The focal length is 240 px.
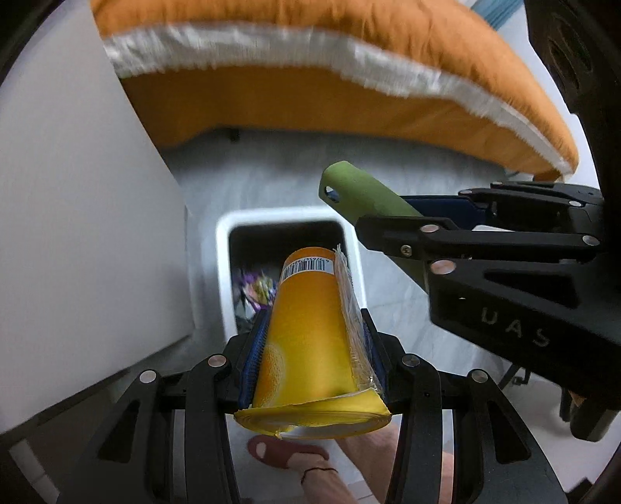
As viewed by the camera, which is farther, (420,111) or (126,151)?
(420,111)

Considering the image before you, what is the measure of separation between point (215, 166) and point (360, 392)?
2.308 feet

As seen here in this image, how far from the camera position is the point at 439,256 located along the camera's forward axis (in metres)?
0.070

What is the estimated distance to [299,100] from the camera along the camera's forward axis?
43.5cm

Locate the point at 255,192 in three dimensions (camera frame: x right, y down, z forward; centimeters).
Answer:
(-15.1, -18.6, 63.3)

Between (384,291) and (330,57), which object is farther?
(384,291)

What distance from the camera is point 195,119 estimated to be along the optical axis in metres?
0.431

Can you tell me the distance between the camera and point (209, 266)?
0.582 m

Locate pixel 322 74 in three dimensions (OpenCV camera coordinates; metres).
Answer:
(0.024, -0.351, 0.350)

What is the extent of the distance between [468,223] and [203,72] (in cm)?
45.6

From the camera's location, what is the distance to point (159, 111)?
35.8 cm

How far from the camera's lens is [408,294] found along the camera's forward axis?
26.82 inches

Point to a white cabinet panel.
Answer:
(78, 194)

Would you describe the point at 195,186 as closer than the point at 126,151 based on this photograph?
No

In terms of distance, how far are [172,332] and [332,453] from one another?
60.0 cm

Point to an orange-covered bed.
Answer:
[349,50]

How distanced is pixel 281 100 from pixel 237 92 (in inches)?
3.91

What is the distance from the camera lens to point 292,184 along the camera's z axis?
658 mm

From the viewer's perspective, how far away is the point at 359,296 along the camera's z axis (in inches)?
13.45
